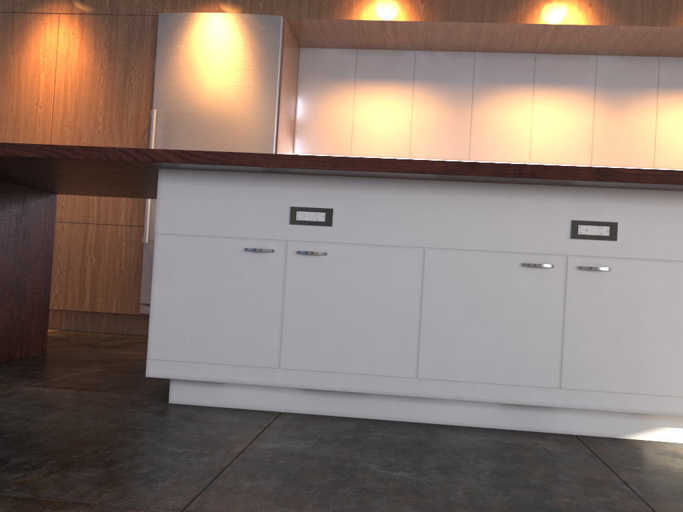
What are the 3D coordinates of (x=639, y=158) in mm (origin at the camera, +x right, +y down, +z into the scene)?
(2180, -883, 4712)

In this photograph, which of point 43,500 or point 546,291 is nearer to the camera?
point 43,500

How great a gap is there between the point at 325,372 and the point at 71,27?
12.7ft

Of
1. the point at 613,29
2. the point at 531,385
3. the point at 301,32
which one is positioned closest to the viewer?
the point at 531,385

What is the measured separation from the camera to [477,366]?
85.0 inches

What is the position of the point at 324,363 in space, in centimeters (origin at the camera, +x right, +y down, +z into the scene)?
(-16, 35, 221)

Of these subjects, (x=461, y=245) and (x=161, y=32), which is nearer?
(x=461, y=245)

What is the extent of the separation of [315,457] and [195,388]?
77 centimetres

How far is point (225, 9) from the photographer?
4446 millimetres

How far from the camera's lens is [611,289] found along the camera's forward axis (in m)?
2.13

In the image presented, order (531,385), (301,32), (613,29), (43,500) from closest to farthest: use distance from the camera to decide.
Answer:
(43,500), (531,385), (613,29), (301,32)

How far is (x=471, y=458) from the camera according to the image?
71.4 inches

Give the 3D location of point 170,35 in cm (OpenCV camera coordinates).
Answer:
(-147, -175, 443)

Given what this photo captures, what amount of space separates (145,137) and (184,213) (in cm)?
254

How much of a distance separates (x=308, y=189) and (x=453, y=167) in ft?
1.80

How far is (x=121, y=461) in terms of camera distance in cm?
160

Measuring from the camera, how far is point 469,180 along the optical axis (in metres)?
2.15

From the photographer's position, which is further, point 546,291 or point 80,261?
point 80,261

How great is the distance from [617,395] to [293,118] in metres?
3.56

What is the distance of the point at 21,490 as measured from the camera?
1359 mm

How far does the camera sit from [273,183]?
224cm

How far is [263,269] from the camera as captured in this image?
2232 millimetres

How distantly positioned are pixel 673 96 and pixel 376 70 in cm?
238
